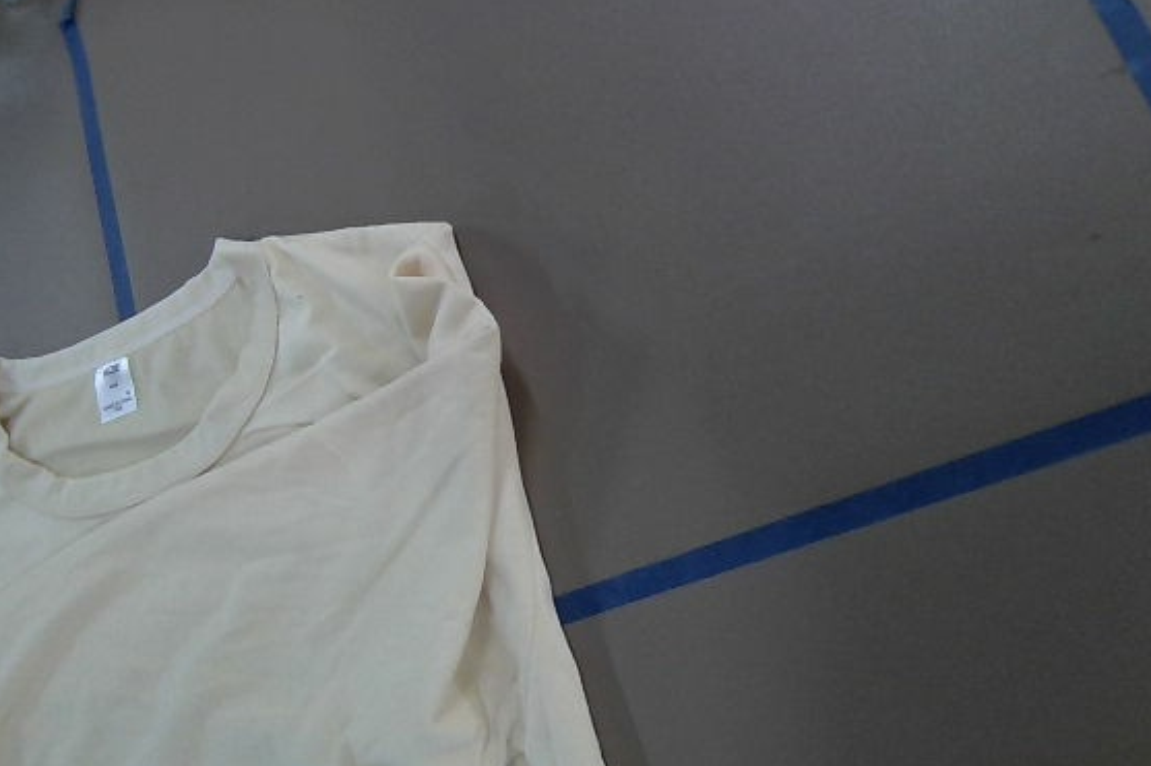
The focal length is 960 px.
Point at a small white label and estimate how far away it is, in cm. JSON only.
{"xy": [116, 401], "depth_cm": 42.5}
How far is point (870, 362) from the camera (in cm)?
30.0
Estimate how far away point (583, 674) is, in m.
0.320
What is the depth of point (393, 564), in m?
0.337
